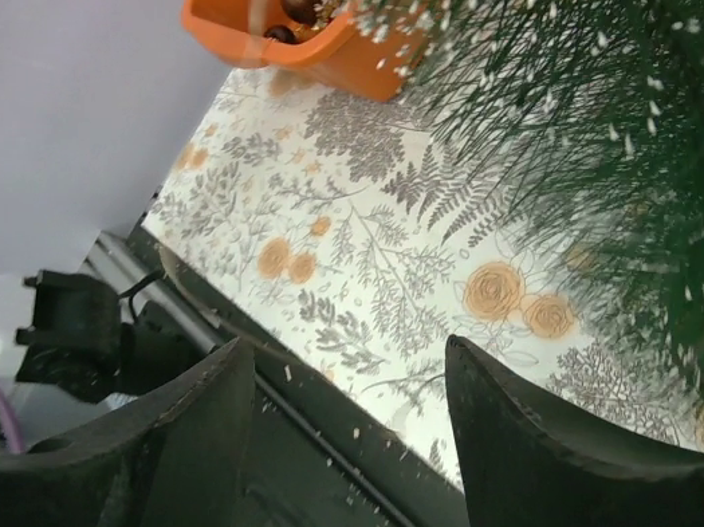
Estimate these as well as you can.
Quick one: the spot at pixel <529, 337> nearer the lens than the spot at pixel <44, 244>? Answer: Yes.
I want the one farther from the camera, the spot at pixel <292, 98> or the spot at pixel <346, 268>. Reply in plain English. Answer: Farther: the spot at pixel <292, 98>
